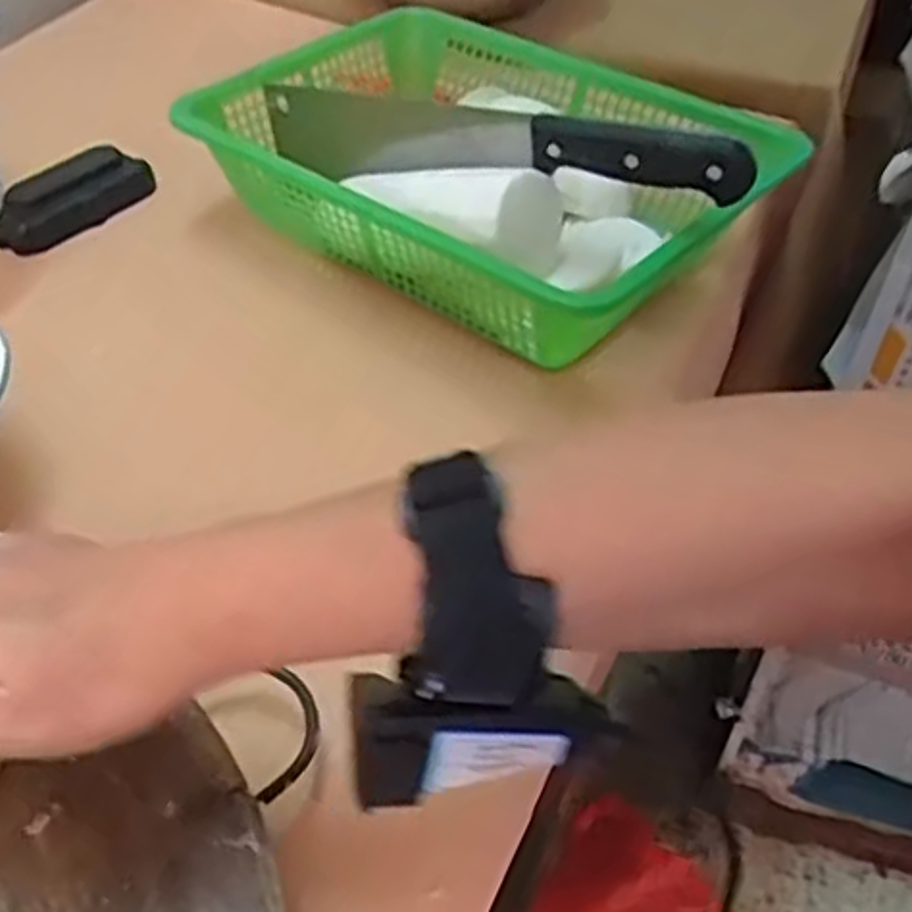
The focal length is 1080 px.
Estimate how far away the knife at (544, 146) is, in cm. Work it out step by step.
Opposite edges: (272, 127), (755, 183)
True size parallel to the image plane ≈ 26.1 cm
Size in the image = sqrt((755 - 272)^2 + (183 - 127)^2) = 486 px
Distance from the camera = focal length * true size / size in the image = 1080 * 26.1 / 486 = 58.0 cm
